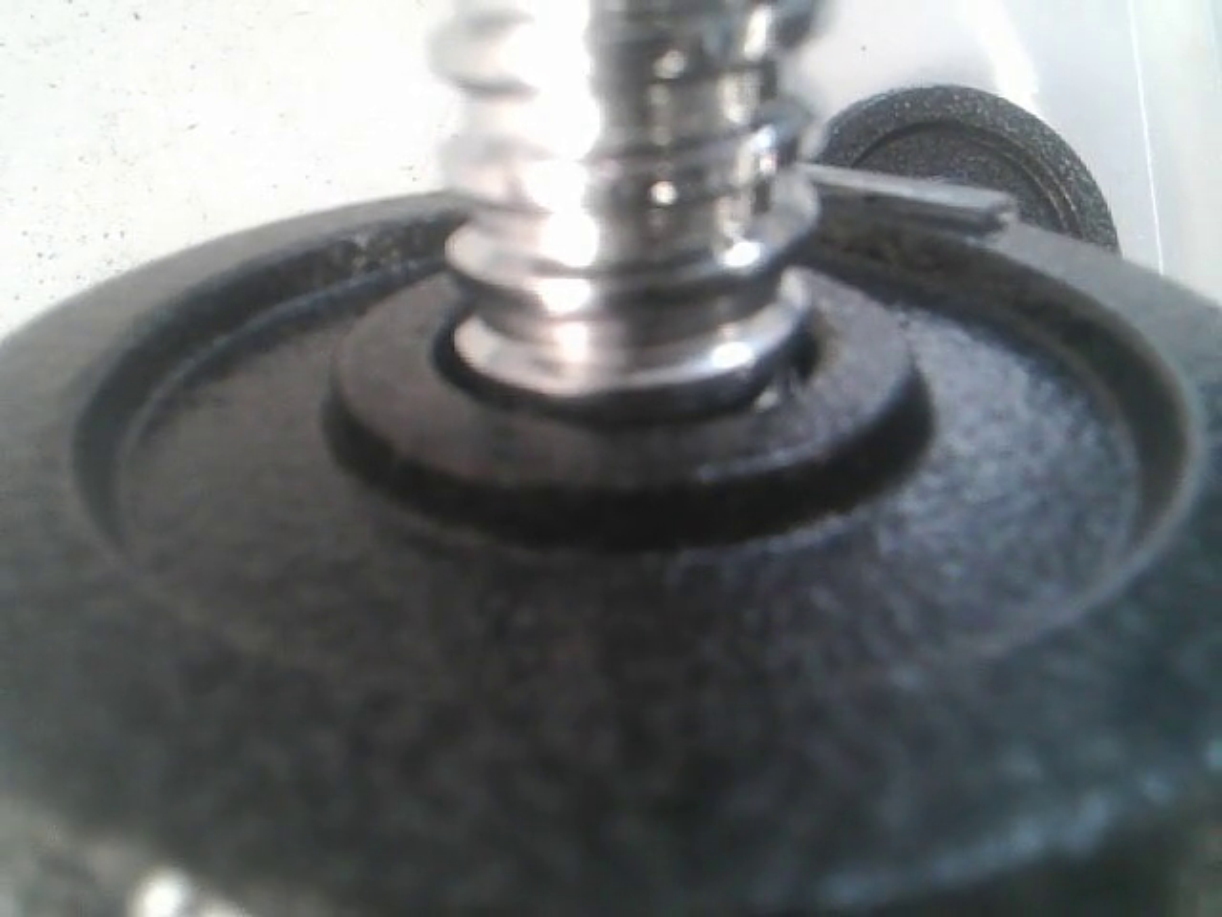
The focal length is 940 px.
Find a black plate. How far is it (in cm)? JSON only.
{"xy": [978, 149], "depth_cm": 23.8}
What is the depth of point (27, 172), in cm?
21.1
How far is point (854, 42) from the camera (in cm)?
25.5
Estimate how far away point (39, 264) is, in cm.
20.7
